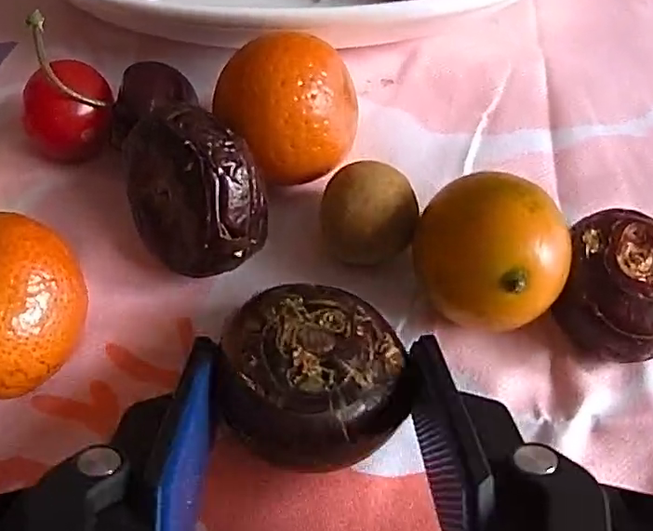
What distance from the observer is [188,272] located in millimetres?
134

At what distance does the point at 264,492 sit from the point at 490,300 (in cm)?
6.2

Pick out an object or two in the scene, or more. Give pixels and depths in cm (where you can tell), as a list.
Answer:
- dark water chestnut [314, 374]
- kumquat [491, 248]: 11.3 cm
- red cherry tomato [68, 113]: 14.7 cm

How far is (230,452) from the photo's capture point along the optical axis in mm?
120

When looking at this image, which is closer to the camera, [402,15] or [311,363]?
[311,363]

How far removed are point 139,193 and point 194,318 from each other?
0.108 ft

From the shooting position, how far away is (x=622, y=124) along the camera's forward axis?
0.564ft

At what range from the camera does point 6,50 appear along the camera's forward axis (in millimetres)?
189

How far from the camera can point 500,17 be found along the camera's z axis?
7.86 inches

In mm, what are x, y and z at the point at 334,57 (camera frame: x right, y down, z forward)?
(2, -53, 140)

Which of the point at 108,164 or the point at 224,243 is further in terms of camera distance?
the point at 108,164

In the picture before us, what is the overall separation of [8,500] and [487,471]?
72 millimetres

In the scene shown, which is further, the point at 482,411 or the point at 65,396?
the point at 65,396

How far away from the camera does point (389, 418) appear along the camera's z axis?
10.7cm

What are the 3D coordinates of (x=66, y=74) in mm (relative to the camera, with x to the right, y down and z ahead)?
(-76, -54, 149)

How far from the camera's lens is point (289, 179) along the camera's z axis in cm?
14.4

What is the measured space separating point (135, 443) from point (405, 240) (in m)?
0.077

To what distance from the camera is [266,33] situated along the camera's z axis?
0.495 ft
